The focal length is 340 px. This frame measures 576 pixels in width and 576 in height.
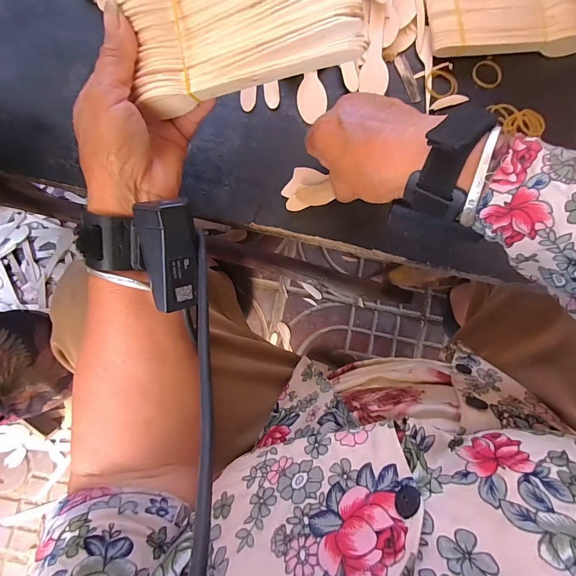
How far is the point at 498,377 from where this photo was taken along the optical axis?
1.072 ft

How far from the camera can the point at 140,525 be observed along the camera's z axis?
215 mm

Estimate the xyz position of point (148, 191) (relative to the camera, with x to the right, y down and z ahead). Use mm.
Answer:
(-94, -65, 232)

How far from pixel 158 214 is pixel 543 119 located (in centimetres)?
39.0

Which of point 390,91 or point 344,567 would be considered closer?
point 344,567

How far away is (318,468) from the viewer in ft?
0.694

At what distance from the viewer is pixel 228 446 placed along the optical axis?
0.296m

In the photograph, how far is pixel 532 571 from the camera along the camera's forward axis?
0.455ft

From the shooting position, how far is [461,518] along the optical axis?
0.165m

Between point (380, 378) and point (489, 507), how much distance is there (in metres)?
0.162

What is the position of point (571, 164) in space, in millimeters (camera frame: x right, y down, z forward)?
(148, -65, 179)

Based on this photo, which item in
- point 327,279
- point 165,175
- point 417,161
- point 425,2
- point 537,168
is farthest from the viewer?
point 327,279

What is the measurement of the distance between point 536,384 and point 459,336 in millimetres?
105

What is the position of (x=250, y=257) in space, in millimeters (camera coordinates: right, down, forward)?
(-66, -53, 603)

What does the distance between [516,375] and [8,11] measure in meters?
0.632

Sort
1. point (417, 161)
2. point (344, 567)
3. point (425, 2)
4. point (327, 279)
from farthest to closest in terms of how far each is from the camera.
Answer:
point (327, 279) → point (425, 2) → point (417, 161) → point (344, 567)

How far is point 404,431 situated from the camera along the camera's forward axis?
210mm

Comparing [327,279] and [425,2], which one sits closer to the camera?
[425,2]

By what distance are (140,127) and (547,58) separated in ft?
1.316

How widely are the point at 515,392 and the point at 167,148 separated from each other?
1.157ft

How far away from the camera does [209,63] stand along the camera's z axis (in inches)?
8.46

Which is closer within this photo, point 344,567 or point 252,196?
point 344,567

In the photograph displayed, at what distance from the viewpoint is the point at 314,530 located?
17.8 centimetres
